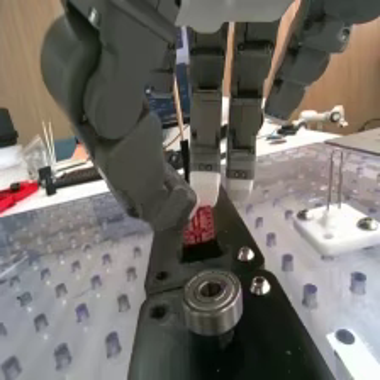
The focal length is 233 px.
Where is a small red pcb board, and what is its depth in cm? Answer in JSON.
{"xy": [201, 227], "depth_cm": 14.7}
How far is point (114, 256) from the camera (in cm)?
18.5
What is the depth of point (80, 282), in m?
0.163
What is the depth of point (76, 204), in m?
0.340
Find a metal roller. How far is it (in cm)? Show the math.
Location: (213, 300)
Edges: (182, 304), (242, 304)
Size in pixels = 242 - 182 = 60 px
True size ~ 2.2 cm
Distance from the camera = focal length * true size / size in pixels = 233 * 2.2 / 60 = 8.5 cm
